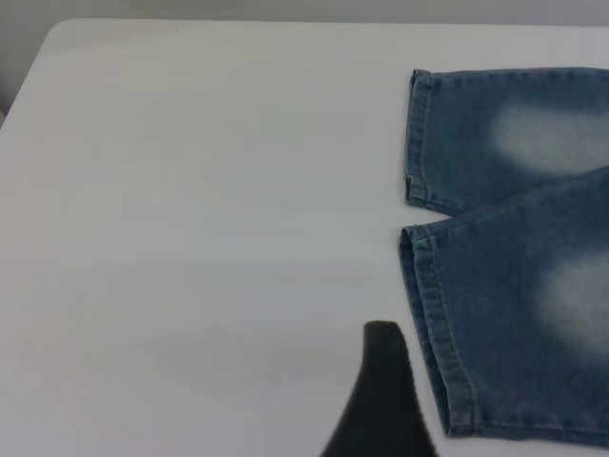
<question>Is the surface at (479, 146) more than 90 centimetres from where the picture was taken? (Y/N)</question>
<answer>N.</answer>
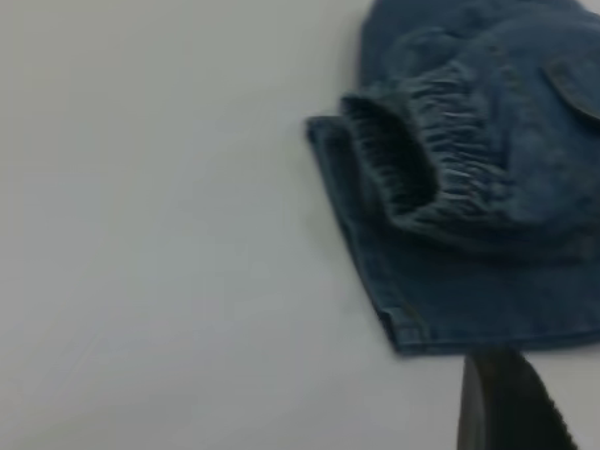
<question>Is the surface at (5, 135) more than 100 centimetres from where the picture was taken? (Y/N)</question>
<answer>N.</answer>
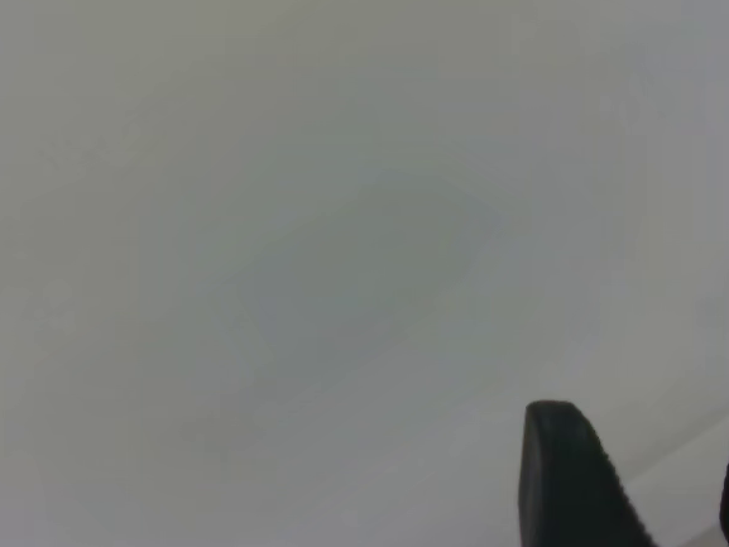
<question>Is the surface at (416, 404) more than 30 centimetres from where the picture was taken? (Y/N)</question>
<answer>Y.</answer>
